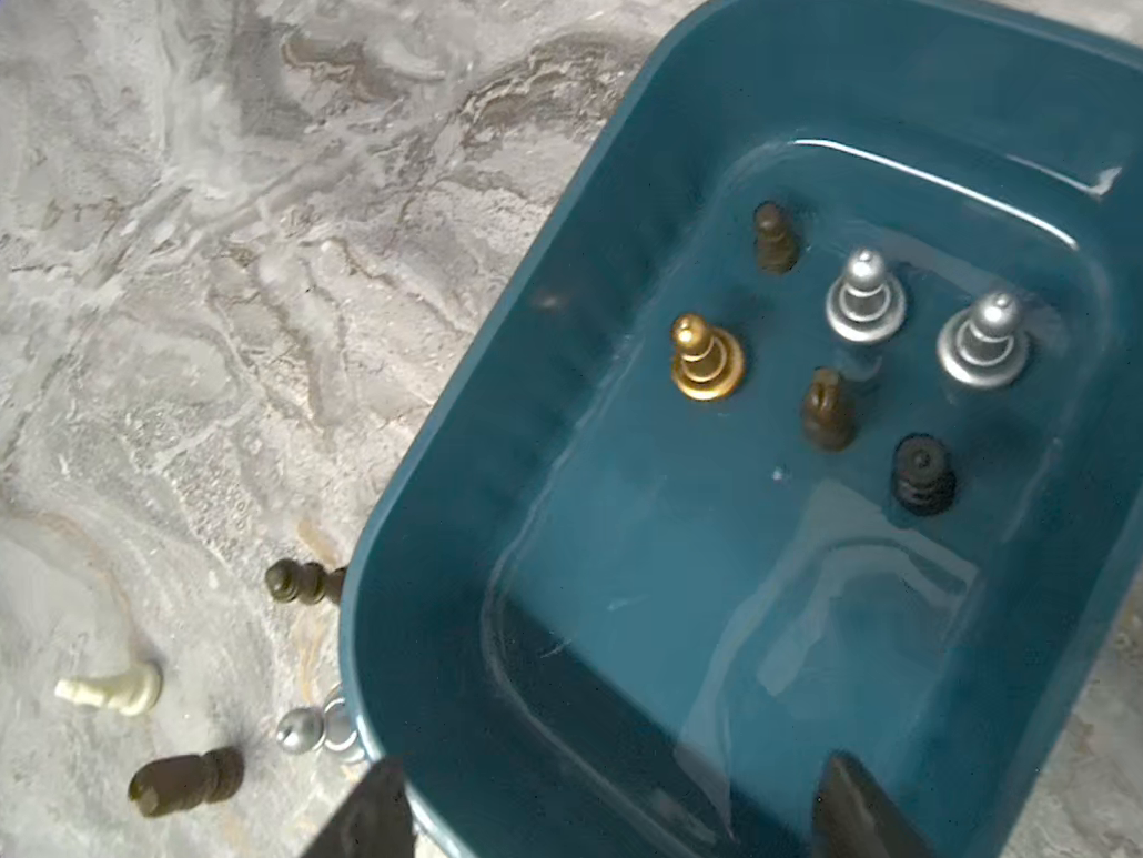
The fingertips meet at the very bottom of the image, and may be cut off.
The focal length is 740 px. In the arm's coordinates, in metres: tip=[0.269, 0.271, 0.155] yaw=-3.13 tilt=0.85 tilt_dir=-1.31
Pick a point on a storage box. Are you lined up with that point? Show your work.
Storage box: at (912, 58)
Going straight down, the gripper lands at: (747, 725)
Error right in the image ≈ 0.063 m
Error up in the image ≈ 0.174 m
Image right, in the arm's axes = (cos(yaw), sin(yaw)) = (cos(-3.13), sin(-3.13)) = (-1.000, -0.012)
Image up, in the arm's axes = (-sin(yaw), cos(yaw)) = (0.012, -1.000)
Move = error right * image right + error up * image up = 0.063 * (-1.000, -0.012) + 0.174 * (0.012, -1.000) = (-0.061, -0.175) m
Target = tip + move = (0.269, 0.271) + (-0.061, -0.175) = (0.208, 0.096) m
Distance to move = sqrt((-0.061)^2 + (-0.175)^2) = 0.185 m
Lined up (within 0.02 m)? 0.185 >= 0.02, so no
